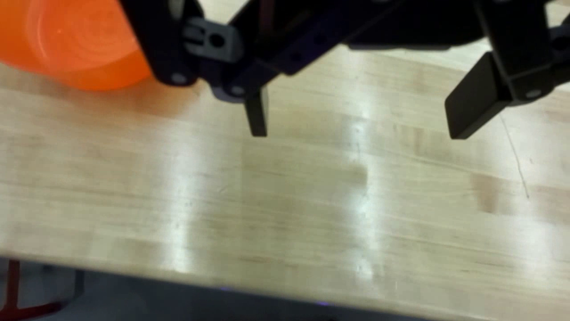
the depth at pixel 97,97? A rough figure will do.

Pixel 97,97 sits about 19 cm away.

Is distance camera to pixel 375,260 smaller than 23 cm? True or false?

True.

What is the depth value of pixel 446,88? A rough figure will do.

Close to 22 cm.

